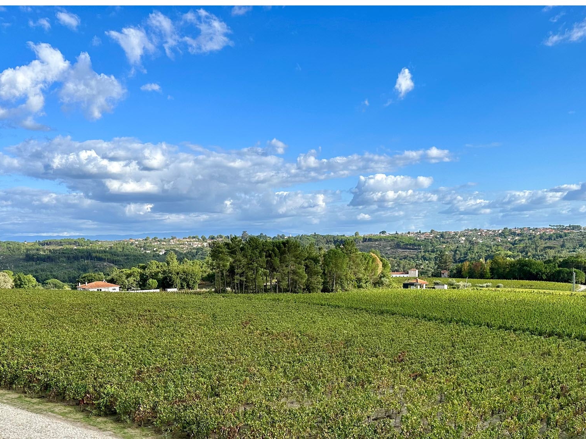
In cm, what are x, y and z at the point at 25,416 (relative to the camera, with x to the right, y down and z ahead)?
(-1084, 804, 1754)

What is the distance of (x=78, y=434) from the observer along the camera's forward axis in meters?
16.1

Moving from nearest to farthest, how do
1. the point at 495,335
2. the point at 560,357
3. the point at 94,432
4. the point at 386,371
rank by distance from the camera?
the point at 94,432, the point at 386,371, the point at 560,357, the point at 495,335

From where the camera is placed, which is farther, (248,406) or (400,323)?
(400,323)

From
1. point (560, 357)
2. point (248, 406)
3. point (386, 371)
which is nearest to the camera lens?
point (248, 406)

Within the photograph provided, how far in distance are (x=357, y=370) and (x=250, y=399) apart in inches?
325

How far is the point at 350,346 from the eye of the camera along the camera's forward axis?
32654 millimetres

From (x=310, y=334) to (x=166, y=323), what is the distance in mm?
14106

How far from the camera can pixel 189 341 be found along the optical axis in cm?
3197

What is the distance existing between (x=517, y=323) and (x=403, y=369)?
28.0m

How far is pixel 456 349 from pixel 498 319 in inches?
815

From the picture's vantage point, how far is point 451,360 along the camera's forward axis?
93.7 ft

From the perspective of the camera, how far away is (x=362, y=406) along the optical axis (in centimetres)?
1840

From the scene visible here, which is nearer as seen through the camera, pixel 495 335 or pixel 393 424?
pixel 393 424

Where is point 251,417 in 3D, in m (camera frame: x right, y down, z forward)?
(-1.62, 7.81, 16.91)

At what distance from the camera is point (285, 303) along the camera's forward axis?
62213 millimetres

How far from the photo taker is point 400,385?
22570 mm

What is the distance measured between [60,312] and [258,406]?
3595 cm

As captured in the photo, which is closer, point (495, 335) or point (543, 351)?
point (543, 351)

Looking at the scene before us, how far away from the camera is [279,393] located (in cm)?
2039

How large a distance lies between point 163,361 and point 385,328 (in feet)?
76.4

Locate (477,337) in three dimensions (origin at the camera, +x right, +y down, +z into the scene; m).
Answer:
(16.36, 10.53, 38.06)

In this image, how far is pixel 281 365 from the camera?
25448 millimetres
